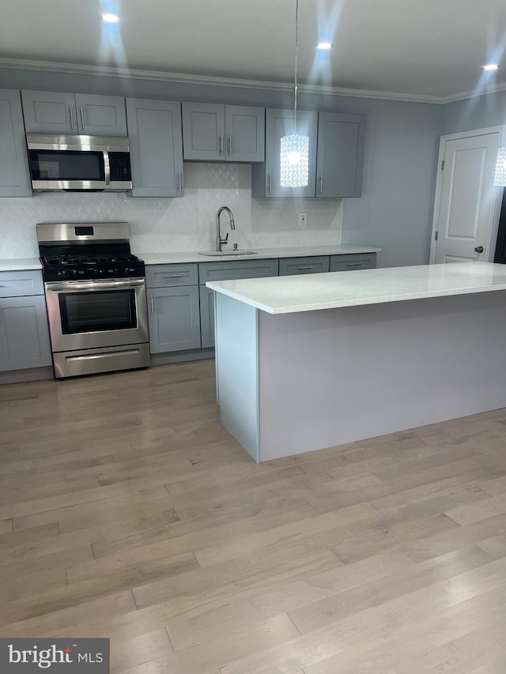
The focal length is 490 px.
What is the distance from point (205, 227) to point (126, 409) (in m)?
2.15

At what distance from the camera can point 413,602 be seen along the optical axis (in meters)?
1.76

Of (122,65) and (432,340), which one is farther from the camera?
(122,65)

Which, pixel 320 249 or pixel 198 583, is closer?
pixel 198 583

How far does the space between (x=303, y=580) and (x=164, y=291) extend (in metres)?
2.94

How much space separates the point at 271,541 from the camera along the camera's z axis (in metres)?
2.10

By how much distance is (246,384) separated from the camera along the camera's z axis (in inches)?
109

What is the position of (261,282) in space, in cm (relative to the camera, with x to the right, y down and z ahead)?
(5, -33, 295)

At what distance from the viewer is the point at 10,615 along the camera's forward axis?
1.71 meters

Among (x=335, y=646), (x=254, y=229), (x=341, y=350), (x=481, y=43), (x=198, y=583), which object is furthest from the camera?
(x=254, y=229)

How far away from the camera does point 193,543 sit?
210 cm

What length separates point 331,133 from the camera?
15.9ft

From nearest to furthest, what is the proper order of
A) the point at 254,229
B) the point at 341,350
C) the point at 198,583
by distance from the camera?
the point at 198,583 → the point at 341,350 → the point at 254,229

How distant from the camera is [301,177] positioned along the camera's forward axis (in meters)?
2.63

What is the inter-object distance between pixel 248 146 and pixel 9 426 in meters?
3.09

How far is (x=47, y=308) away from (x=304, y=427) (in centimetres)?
236

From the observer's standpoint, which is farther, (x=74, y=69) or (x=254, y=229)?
(x=254, y=229)

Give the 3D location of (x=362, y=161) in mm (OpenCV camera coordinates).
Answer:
(1128, -1808, 5094)

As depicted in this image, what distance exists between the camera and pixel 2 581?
6.16 feet

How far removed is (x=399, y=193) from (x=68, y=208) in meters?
3.62

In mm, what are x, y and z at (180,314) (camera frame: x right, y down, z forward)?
(-646, -198, 4418)

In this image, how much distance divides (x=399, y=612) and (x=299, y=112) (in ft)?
14.0

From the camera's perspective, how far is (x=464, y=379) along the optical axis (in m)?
3.29
